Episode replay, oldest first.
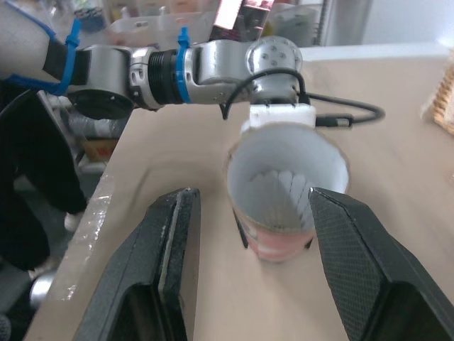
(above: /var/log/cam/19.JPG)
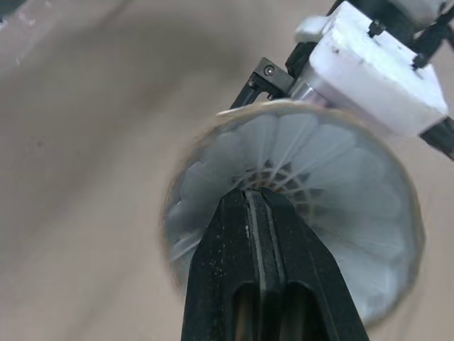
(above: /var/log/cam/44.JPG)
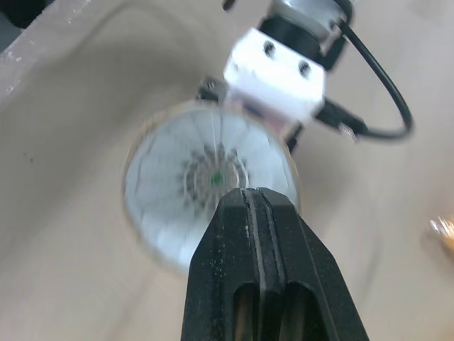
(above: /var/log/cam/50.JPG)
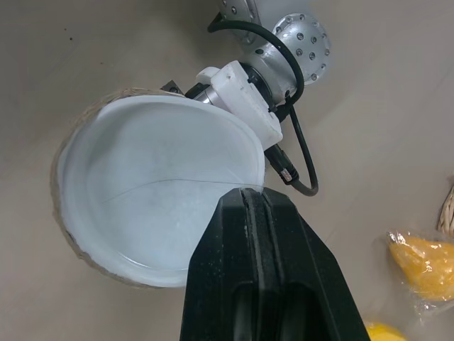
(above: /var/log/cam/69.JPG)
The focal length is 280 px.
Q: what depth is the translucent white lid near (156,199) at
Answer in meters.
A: 0.108 metres.
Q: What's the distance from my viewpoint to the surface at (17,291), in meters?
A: 0.194 metres.
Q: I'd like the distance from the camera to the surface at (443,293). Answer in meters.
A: 0.299 metres.
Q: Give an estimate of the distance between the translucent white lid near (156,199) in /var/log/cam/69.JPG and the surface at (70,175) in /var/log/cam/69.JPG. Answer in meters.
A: 0.031 metres.
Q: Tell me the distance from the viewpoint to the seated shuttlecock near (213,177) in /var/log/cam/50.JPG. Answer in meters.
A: 0.130 metres.
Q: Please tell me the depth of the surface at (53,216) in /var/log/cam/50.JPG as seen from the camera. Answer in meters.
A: 0.214 metres.
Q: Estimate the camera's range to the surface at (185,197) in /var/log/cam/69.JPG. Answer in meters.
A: 0.111 metres.
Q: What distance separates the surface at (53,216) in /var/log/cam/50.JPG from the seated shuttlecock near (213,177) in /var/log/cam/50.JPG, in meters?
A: 0.157 metres.
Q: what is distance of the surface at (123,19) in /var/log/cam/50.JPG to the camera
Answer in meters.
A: 0.286 metres.
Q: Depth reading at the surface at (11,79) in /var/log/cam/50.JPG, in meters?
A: 0.242 metres.
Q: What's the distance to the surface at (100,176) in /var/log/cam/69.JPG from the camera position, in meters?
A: 0.096 metres.
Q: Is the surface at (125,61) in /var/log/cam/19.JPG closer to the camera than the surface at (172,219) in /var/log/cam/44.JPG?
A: Nope.
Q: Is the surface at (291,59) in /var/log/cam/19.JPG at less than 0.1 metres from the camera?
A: Nope.
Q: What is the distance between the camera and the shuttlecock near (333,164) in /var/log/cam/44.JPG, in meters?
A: 0.088 metres.
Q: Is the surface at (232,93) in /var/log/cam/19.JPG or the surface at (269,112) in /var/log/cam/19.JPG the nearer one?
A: The surface at (269,112) in /var/log/cam/19.JPG.
